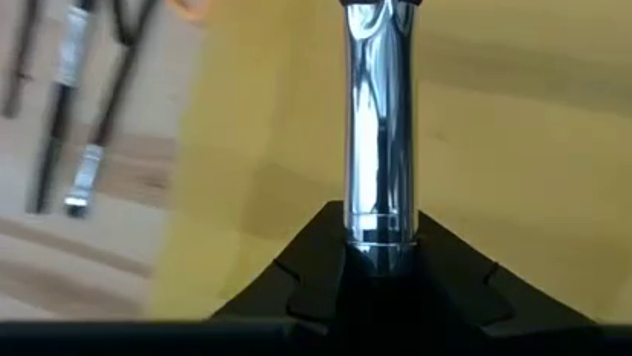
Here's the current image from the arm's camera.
[request] How big is the silver ferrule at 379,141 along its longest side? Round it.
[reply] 5 cm
[request] Before I do anything, I need to know how wide the silver ferrule at 379,141 is. Round it.
[reply] 1 cm
[request] Range to the silver ferrule at 379,141? Round it.
[reply] 8 cm
